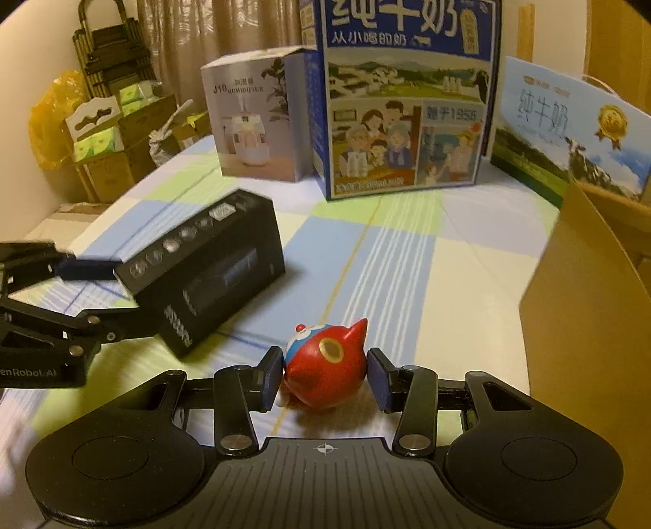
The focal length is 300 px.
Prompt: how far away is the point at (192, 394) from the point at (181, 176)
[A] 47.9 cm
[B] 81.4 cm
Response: [A] 47.9 cm

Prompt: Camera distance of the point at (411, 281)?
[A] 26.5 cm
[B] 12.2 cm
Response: [A] 26.5 cm

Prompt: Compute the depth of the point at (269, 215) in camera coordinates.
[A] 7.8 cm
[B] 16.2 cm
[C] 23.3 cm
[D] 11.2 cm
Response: [C] 23.3 cm

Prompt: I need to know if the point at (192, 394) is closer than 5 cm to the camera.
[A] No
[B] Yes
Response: [A] No

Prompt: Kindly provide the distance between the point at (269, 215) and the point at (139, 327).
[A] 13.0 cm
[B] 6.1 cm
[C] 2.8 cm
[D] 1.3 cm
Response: [A] 13.0 cm

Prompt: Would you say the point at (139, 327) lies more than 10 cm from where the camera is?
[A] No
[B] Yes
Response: [B] Yes

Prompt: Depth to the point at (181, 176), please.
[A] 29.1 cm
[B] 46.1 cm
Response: [B] 46.1 cm

